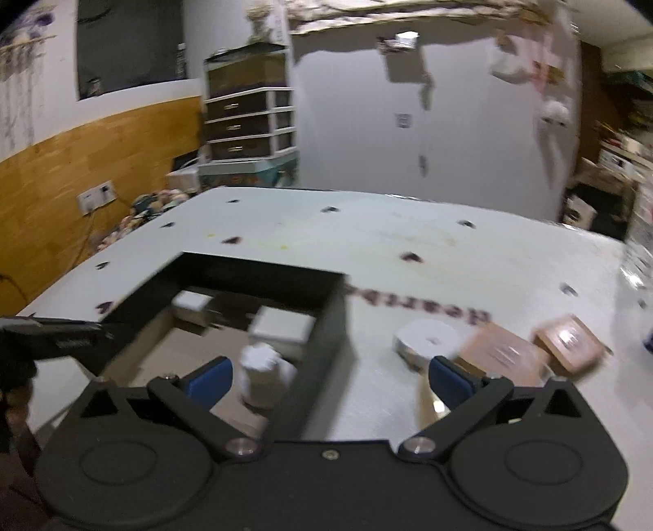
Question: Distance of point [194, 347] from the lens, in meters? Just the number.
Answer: 0.287

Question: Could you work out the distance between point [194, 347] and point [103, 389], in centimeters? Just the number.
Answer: 23.5

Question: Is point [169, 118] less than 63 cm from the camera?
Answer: No.

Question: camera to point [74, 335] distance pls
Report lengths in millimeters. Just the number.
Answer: 160

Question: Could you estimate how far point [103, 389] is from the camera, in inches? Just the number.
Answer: 2.6

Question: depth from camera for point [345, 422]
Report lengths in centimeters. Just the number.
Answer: 21.7

